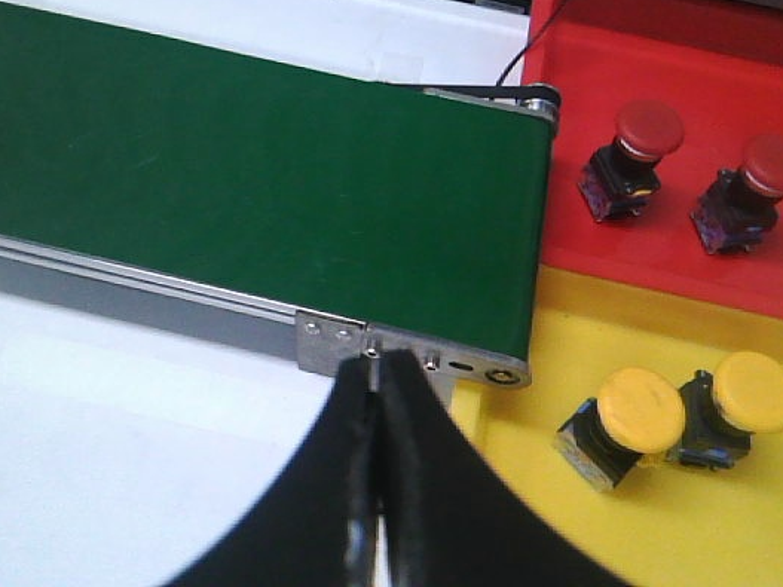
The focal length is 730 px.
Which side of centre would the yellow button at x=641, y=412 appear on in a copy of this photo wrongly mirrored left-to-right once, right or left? left
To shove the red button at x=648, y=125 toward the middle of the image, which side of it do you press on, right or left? right
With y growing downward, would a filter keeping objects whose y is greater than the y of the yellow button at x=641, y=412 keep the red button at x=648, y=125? no
